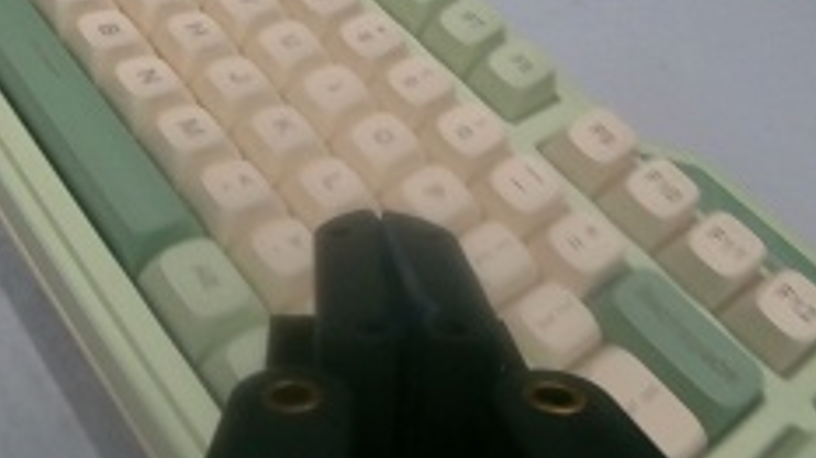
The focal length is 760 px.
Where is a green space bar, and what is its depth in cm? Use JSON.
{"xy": [141, 215], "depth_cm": 15.5}
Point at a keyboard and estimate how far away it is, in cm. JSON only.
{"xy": [211, 71], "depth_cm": 18.2}
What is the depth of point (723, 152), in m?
0.254
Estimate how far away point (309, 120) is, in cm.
18.5
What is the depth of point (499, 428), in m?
0.071
